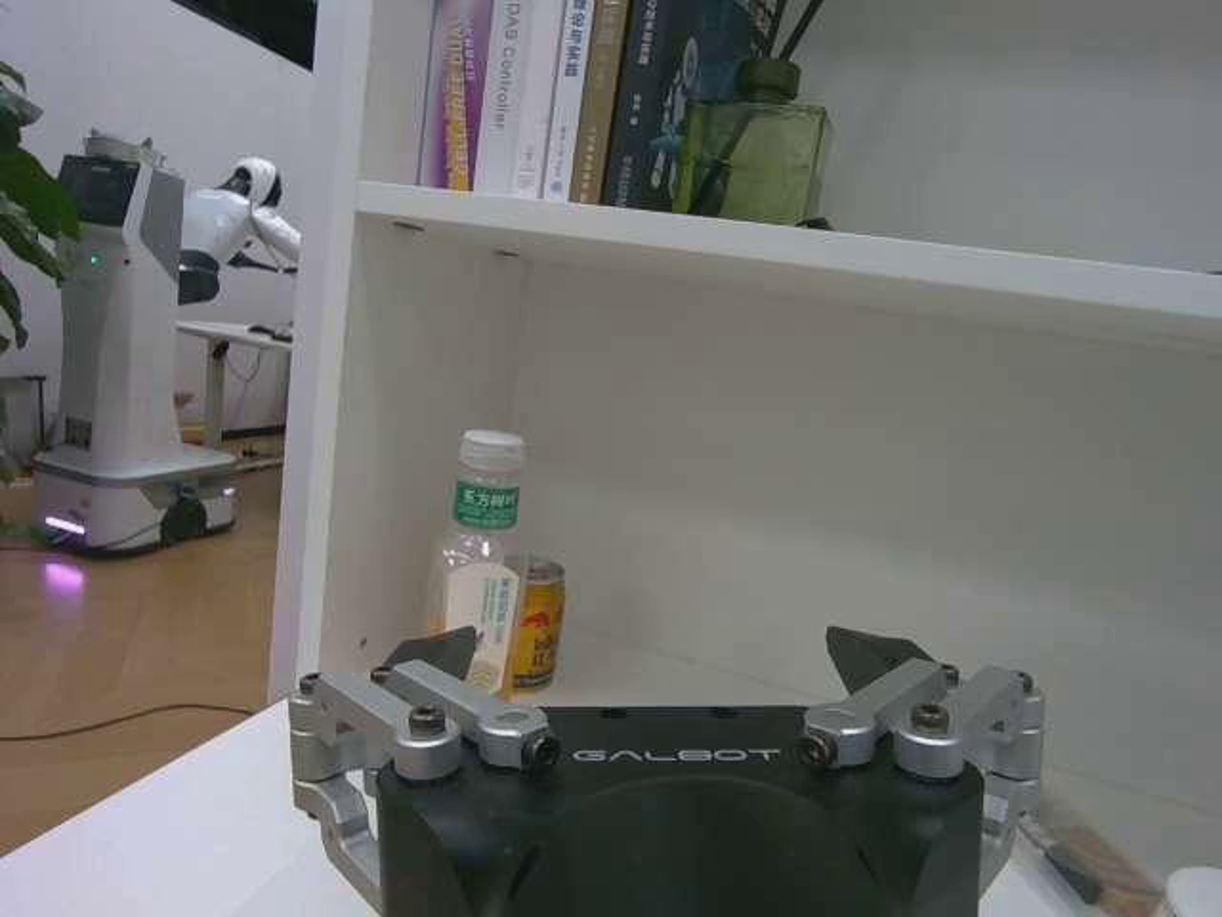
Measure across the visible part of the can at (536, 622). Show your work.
Actual size: about 9.9 cm
Edge pixels: (536, 687), (538, 557)
Size in pixels = sqrt((538 - 536)^2 + (687 - 557)^2) = 130 px
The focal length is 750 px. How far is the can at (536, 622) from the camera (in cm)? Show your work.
Distance = focal length * actual size / size in pixels = 750 * 9.9 / 130 = 57.1 cm
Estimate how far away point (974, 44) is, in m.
0.543
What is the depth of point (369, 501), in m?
0.529
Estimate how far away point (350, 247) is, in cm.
46.0
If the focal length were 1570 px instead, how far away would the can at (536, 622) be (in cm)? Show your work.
Distance = focal length * actual size / size in pixels = 1570 * 9.9 / 130 = 119.6 cm
